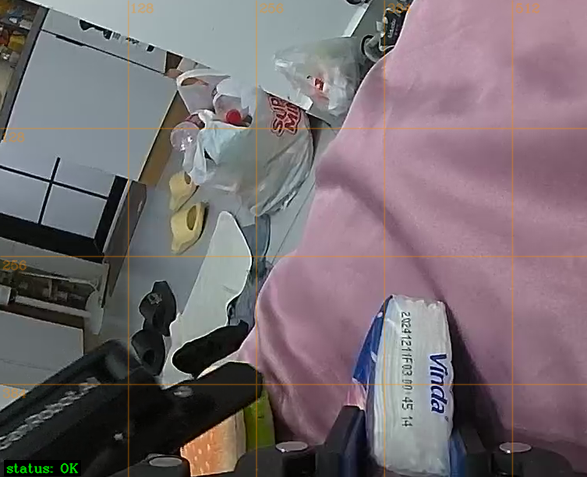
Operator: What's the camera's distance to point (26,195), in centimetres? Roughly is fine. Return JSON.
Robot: {"value_cm": 282}
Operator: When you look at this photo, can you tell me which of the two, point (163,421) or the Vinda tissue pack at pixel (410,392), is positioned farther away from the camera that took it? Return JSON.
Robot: {"value": "point (163,421)"}
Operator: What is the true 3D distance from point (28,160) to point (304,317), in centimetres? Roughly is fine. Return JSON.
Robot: {"value_cm": 288}
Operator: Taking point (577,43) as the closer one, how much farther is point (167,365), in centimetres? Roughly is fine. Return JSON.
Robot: {"value_cm": 159}
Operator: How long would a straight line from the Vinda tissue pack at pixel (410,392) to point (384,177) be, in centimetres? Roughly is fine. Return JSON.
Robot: {"value_cm": 8}
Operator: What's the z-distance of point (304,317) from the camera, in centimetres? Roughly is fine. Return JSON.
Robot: {"value_cm": 23}
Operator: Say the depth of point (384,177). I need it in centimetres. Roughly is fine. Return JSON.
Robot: {"value_cm": 18}
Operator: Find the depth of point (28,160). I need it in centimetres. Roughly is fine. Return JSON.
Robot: {"value_cm": 273}
